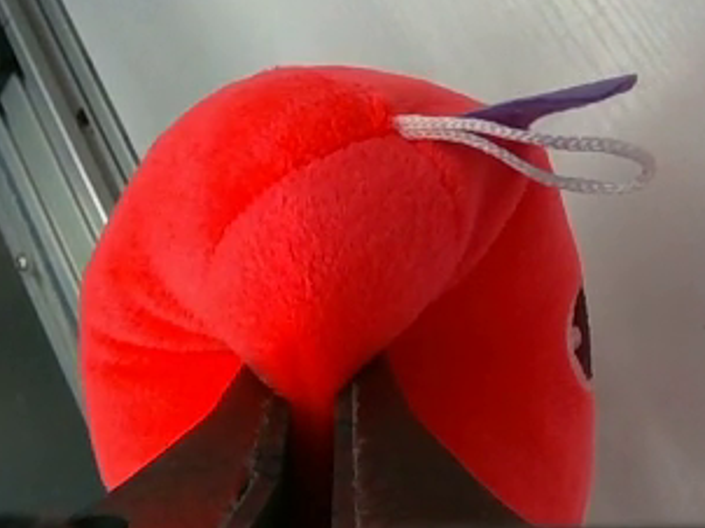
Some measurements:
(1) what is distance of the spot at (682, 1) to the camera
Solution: ~25.4 cm
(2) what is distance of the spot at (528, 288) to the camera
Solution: ~14.2 cm
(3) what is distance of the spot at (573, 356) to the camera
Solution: ~14.8 cm
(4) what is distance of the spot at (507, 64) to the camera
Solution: ~29.3 cm
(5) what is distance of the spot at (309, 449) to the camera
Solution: ~11.0 cm
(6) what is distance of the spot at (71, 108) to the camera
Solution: ~46.7 cm
